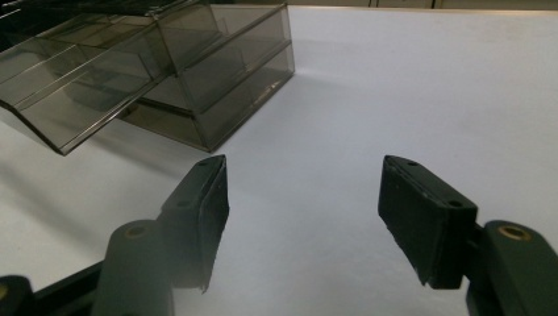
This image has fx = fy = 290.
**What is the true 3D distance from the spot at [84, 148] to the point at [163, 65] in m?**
about 0.142 m

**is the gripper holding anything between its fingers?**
no, it's empty

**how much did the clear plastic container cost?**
i can't tell its price from a photo.

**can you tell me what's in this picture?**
two dark gripper fingers are open over a white surface, with a see-through smoky plastic container with open compartments at the upper left.

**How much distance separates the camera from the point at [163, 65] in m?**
about 0.180 m

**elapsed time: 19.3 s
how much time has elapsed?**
19.3 seconds have elapsed.

